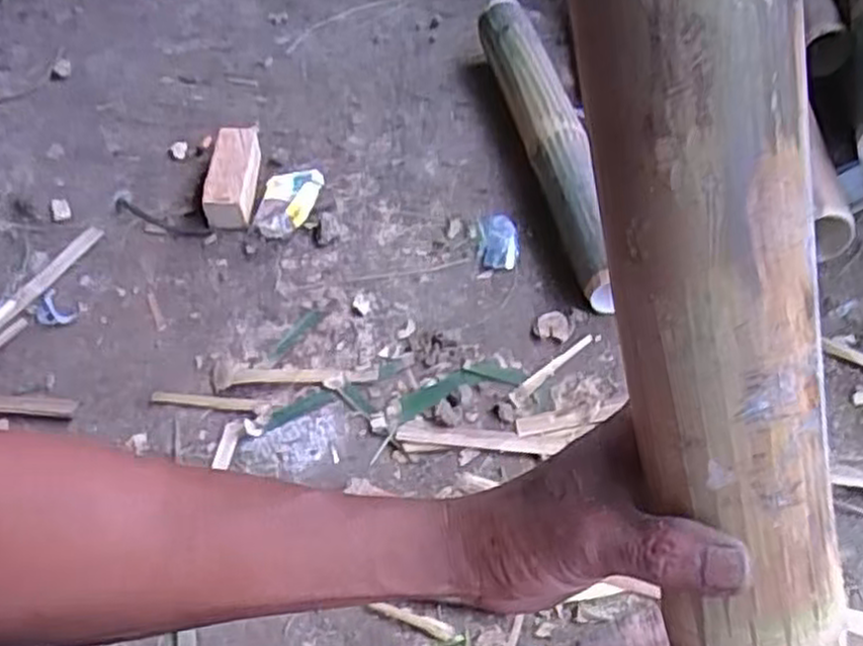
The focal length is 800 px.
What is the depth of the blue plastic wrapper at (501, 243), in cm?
90.0
